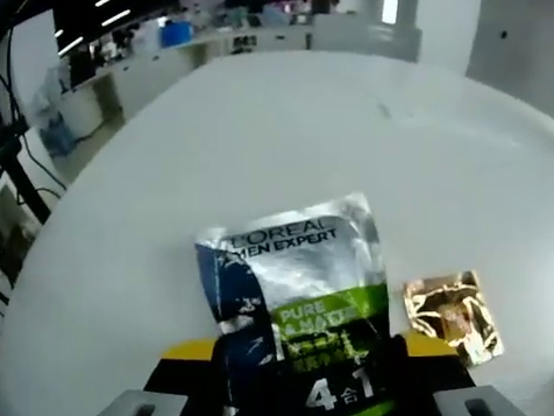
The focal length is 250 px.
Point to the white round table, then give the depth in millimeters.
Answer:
[251, 145], 258 millimeters

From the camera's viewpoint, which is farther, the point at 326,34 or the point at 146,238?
the point at 326,34

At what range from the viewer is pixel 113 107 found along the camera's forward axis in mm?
2498

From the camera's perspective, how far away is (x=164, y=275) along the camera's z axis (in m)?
0.152

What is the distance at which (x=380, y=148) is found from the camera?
9.48 inches

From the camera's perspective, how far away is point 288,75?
46.7 centimetres

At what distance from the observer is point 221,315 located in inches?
4.89

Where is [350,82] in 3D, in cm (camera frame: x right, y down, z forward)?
(13.6, -24.7, 42.0)

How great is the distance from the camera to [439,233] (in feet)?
0.515

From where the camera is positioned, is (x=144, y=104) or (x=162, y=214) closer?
(x=162, y=214)

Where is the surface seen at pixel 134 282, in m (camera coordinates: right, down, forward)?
(-0.103, 0.049, 0.149)

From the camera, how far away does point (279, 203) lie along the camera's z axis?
0.191m

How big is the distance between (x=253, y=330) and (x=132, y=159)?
10.53 inches

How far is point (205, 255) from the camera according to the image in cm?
15.1

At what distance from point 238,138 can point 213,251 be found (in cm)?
16.0

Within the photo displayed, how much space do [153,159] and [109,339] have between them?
0.207 m

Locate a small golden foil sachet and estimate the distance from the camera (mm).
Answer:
(453, 316), 109 mm

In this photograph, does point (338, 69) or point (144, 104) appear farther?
point (144, 104)

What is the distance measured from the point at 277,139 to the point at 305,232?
144 millimetres
